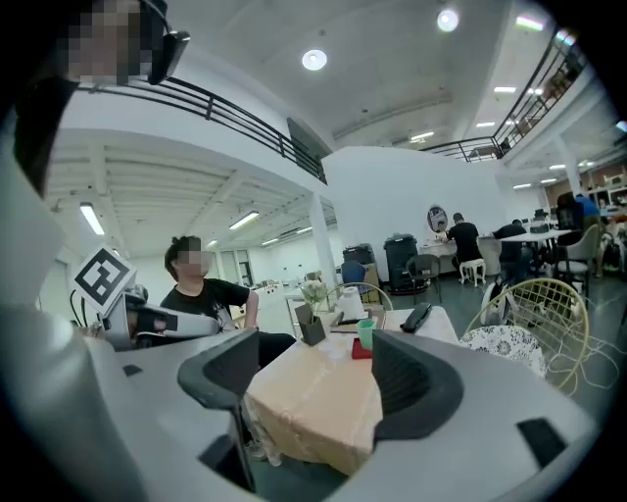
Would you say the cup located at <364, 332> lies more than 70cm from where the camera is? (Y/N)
N

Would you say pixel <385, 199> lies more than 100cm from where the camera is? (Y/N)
Y

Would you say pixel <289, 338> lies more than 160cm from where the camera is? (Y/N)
N

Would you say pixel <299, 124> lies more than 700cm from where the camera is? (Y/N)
N

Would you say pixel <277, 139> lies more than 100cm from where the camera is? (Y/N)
Y

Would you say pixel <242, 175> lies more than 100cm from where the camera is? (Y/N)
Y

